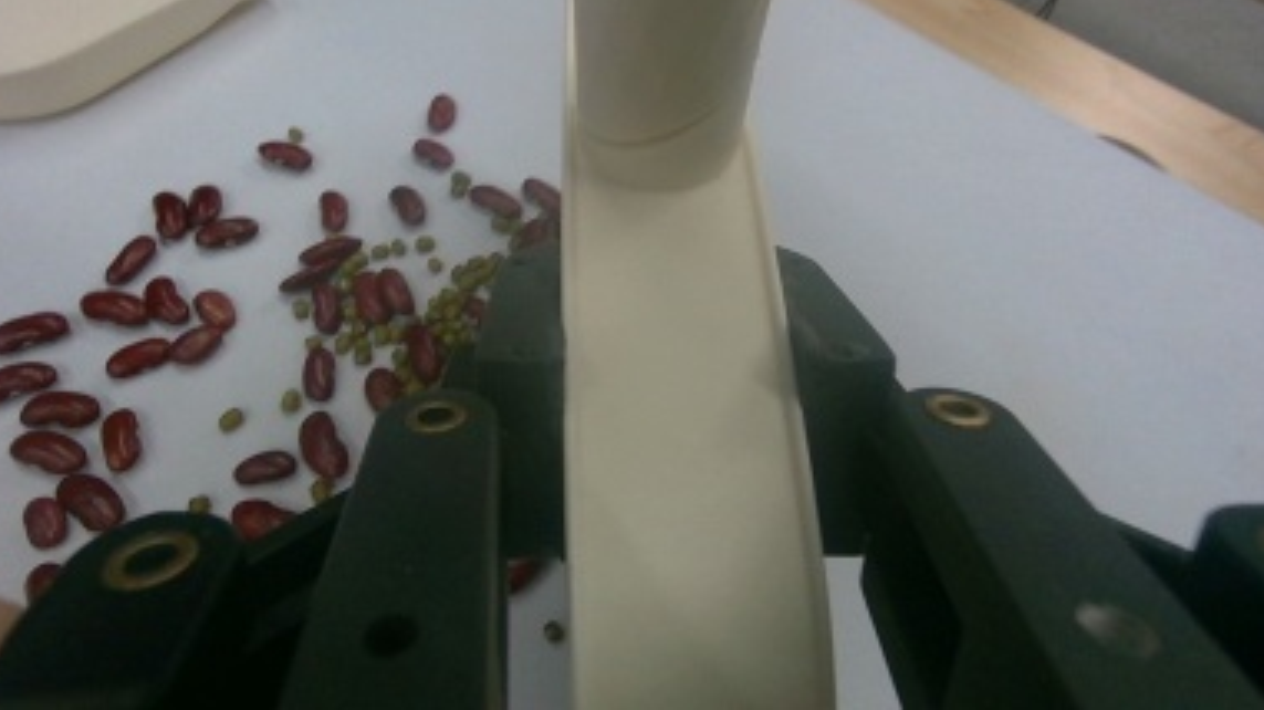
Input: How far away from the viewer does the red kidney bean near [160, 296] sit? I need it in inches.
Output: ~7.1 inches
